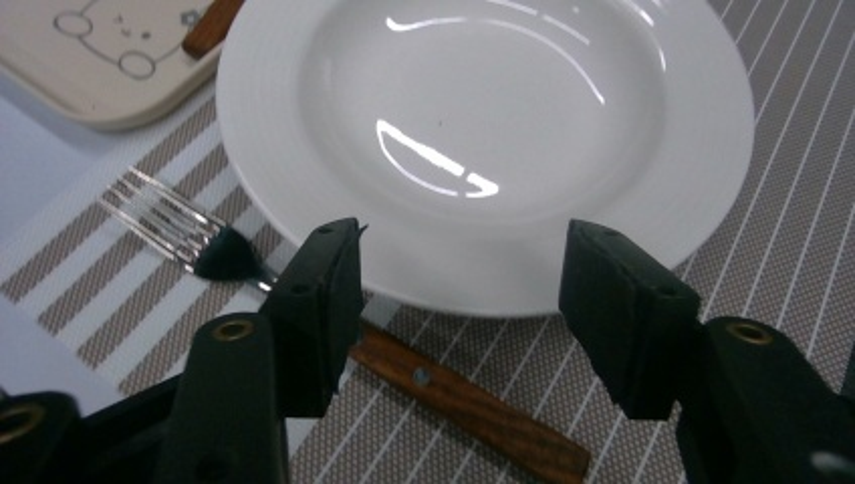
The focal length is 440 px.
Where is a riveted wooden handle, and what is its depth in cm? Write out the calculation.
Location: (535, 448)
Opposite edges: (458, 426), (481, 388)
Span in pixels = √((481 - 458)² + (426 - 388)²) = 44 px
Physical span ≈ 1.5 cm
Distance from the camera = focal length × physical span / span in pixels = 440 × 1.5 / 44 = 15.0 cm
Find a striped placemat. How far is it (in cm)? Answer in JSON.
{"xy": [117, 303], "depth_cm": 17.1}
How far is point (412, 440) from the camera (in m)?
0.15
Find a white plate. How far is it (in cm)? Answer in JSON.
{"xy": [466, 122], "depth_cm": 20.0}
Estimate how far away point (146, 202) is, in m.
0.19
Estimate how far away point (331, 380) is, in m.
0.07
